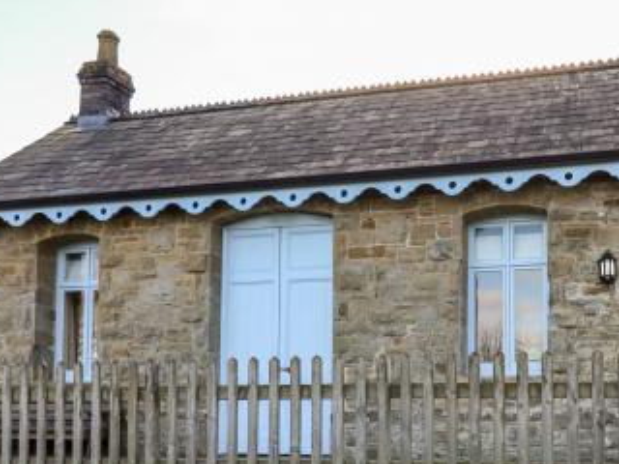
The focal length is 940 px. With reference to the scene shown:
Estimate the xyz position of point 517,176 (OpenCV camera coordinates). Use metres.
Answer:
(2.06, -0.55, 9.20)

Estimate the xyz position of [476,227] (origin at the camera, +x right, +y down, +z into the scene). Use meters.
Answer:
(1.79, -0.05, 9.96)

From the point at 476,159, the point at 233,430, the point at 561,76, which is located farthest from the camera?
the point at 561,76

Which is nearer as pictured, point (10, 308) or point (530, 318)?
point (530, 318)

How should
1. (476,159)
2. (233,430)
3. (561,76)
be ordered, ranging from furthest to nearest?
1. (561,76)
2. (476,159)
3. (233,430)

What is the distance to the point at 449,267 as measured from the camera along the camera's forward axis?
384 inches

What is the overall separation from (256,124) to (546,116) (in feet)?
12.9

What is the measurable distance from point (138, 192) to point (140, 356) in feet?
6.27

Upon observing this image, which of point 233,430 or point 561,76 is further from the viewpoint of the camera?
point 561,76

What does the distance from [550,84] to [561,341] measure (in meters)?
3.49

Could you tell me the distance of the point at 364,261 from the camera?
10.2m

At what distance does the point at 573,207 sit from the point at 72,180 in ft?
19.9

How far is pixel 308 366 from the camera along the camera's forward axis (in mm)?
10710

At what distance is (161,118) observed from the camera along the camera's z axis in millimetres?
13496

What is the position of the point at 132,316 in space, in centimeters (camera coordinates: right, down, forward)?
(-205, 97, 1122)

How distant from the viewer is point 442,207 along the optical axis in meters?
9.86

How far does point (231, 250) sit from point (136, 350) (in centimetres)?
158

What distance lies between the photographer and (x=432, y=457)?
6145mm

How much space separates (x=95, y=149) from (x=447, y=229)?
541cm

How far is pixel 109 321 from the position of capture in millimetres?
11309

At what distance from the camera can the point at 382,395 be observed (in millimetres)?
6178

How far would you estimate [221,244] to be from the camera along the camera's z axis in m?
11.2
